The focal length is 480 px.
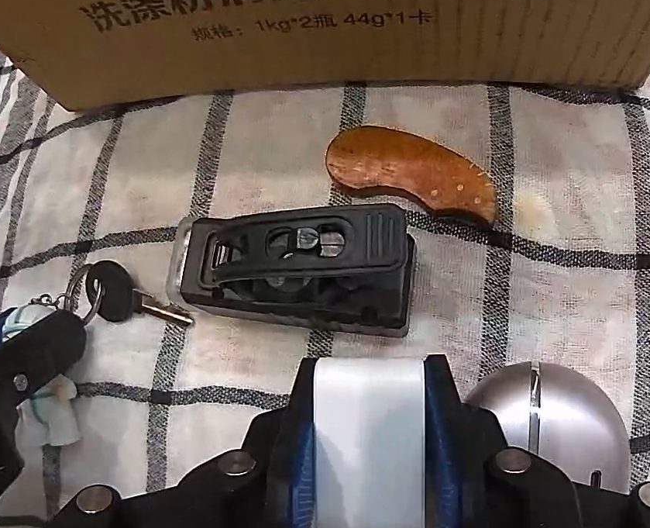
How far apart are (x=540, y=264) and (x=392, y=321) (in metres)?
0.049

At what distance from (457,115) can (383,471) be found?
0.111 meters

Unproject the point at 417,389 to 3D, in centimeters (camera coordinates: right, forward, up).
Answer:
(1.9, 9.8, -2.7)

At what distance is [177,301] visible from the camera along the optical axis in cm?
15.2

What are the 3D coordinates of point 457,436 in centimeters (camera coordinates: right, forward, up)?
(2.4, 8.3, -3.3)

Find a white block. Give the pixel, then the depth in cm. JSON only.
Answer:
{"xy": [370, 460], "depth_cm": 9.5}

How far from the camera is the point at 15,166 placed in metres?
0.188

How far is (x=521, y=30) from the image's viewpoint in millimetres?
116

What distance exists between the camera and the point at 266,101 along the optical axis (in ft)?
0.536

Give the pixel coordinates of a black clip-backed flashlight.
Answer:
(299, 270)

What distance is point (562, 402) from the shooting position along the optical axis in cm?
9.7

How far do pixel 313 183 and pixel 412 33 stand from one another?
0.056 m

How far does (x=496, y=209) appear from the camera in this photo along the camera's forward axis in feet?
0.448

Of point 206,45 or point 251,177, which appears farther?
point 251,177

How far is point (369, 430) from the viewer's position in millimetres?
96

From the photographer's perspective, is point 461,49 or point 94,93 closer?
point 461,49

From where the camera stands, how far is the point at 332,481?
94 millimetres

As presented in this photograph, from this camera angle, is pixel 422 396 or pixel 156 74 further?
pixel 156 74

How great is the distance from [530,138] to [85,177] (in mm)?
167
